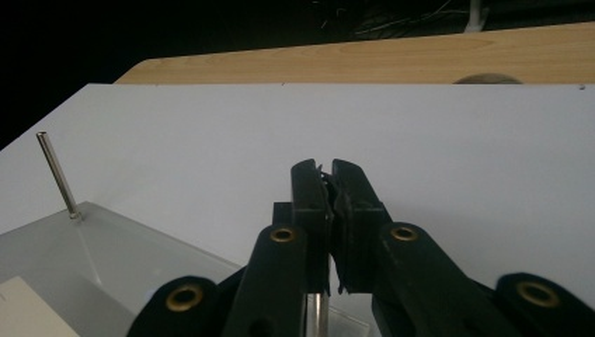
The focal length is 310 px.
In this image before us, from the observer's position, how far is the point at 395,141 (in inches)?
7.32

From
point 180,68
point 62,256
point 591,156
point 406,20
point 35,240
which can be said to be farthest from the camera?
point 406,20

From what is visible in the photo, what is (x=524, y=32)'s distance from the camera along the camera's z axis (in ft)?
0.790

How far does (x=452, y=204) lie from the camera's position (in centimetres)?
14.7

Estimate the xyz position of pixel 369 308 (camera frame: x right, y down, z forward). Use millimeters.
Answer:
(26, 51, 110)

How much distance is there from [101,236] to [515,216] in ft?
0.827

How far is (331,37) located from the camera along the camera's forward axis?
161.3cm

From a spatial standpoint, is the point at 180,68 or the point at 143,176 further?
the point at 180,68

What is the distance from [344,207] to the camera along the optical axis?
81 millimetres

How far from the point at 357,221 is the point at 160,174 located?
0.211 metres

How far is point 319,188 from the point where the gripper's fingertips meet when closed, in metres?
0.026

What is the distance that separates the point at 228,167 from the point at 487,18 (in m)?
1.646

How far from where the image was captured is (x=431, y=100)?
0.651ft

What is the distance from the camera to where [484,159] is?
15.7cm

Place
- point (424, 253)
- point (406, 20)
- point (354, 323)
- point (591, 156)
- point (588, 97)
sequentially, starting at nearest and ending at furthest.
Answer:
1. point (424, 253)
2. point (354, 323)
3. point (591, 156)
4. point (588, 97)
5. point (406, 20)

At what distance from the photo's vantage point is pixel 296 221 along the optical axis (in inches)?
3.06

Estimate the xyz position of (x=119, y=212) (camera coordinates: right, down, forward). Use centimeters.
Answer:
(-13.4, 3.4, 23.0)

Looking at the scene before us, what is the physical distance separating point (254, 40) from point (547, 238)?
1.374m

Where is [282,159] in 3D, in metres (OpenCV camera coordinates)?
(-0.010, -0.006, 0.209)

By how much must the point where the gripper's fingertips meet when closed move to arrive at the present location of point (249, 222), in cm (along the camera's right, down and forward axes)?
(-3.7, 2.6, 6.9)

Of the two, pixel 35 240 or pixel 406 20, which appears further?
pixel 406 20

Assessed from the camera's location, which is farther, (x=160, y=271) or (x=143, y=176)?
(x=143, y=176)

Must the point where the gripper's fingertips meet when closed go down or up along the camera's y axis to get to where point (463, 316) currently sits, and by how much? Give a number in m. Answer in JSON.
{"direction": "down", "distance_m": 0.017}

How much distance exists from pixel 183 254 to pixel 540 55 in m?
0.279

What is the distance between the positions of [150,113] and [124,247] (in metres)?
0.177

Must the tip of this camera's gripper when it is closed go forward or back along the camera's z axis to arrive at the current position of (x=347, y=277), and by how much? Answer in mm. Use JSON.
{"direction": "back", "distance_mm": 32}

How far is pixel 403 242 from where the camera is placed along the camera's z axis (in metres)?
0.067
